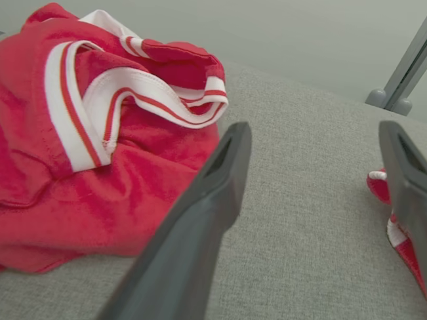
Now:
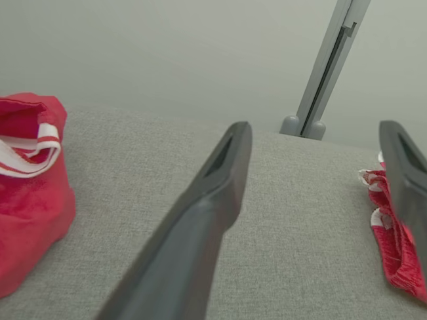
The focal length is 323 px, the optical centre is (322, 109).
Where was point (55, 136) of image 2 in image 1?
[223, 90]
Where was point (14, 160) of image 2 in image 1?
[180, 110]
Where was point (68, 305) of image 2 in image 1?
[225, 257]
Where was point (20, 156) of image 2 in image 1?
[184, 105]
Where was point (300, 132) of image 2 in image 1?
[386, 106]
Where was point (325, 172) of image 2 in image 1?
out of view
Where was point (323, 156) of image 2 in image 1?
out of view
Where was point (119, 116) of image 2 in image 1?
[241, 72]
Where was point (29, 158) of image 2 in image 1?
[189, 108]
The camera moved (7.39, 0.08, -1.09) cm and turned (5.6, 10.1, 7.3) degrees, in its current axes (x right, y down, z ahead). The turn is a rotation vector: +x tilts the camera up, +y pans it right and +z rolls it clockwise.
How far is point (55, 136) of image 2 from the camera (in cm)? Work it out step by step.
Same point in image 1: (223, 90)
Lens distortion: too large to triangulate
Estimated depth ~ 20.2 cm
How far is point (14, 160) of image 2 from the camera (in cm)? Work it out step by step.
Same point in image 1: (180, 110)
Lens distortion: too large to triangulate
Estimated depth ~ 20.1 cm
